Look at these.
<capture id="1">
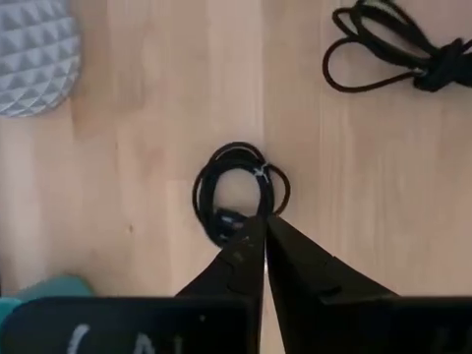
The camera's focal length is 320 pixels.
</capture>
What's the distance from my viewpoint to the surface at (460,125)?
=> Approximately 251 mm
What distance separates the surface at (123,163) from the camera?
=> Approximately 313 mm
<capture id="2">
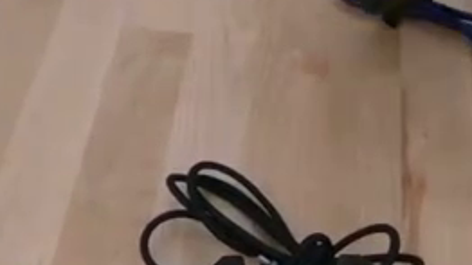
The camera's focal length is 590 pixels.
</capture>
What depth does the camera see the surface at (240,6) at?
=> Approximately 422 mm
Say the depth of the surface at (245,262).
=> Approximately 311 mm
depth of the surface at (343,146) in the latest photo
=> Approximately 357 mm
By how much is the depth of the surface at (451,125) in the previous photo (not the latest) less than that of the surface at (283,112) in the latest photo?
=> 119 mm
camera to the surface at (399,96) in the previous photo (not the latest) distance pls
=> Approximately 257 mm
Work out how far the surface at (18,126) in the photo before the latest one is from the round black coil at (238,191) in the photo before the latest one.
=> Approximately 243 mm
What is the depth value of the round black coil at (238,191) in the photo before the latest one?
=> Approximately 294 mm
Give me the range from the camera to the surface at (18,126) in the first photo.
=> Approximately 330 mm
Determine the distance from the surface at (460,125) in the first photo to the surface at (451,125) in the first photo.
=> Approximately 7 mm
